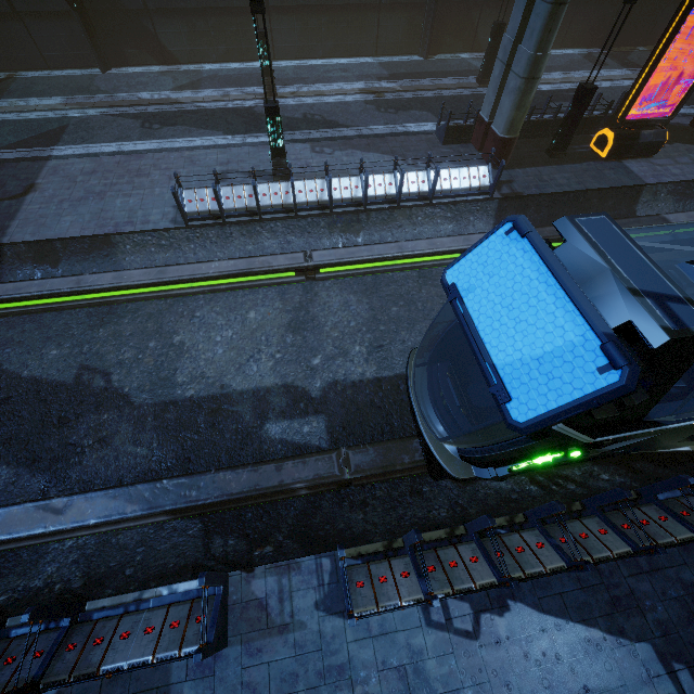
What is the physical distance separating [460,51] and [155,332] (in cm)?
2458

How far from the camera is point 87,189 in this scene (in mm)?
12531

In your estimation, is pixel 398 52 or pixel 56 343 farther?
pixel 398 52

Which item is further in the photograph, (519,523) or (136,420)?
(136,420)

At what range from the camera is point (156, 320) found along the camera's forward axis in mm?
10594

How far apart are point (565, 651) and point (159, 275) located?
12704mm

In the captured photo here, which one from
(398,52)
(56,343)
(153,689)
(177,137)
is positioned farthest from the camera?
(398,52)

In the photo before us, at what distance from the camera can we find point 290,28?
19047mm

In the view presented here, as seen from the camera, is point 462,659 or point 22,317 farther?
point 22,317

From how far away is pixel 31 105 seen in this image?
1617 cm

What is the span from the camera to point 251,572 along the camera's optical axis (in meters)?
6.11

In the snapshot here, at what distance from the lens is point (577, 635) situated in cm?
570

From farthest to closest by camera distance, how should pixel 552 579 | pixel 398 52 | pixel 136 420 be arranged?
1. pixel 398 52
2. pixel 136 420
3. pixel 552 579

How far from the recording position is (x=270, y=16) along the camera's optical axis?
18531mm

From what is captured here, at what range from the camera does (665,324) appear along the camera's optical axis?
3357mm

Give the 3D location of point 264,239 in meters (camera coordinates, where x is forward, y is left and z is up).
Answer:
(12.00, 2.87, 3.73)

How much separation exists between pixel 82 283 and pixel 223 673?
34.4 feet

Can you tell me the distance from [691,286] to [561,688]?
7260 millimetres

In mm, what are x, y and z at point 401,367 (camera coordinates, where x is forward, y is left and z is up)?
(9812, -1549, -567)

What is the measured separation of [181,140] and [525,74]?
43.3 ft

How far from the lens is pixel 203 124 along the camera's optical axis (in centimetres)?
1550

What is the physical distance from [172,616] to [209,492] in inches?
83.7

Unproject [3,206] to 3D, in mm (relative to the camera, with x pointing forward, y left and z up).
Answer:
(11867, 11737, 4803)
